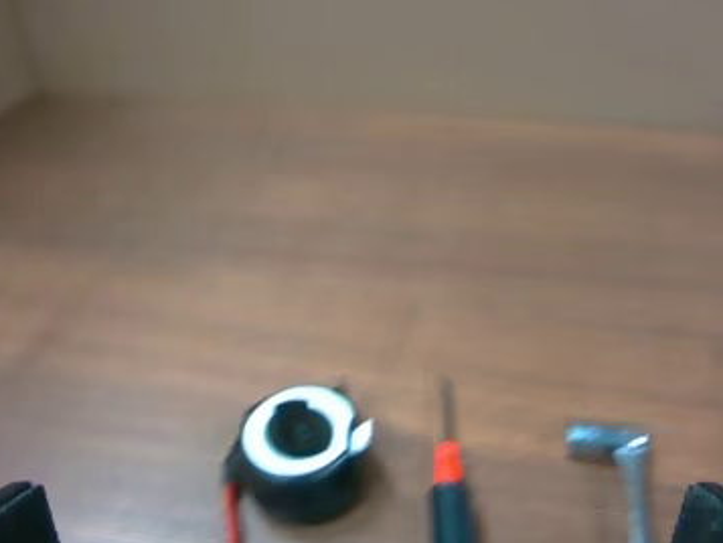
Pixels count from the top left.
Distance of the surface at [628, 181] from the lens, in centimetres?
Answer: 50.3 cm
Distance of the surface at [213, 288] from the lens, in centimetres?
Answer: 41.2 cm
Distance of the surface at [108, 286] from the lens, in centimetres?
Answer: 41.8 cm
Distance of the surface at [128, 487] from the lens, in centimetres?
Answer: 29.2 cm
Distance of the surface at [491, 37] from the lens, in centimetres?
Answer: 56.9 cm
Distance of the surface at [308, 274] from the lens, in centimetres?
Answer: 42.0 cm
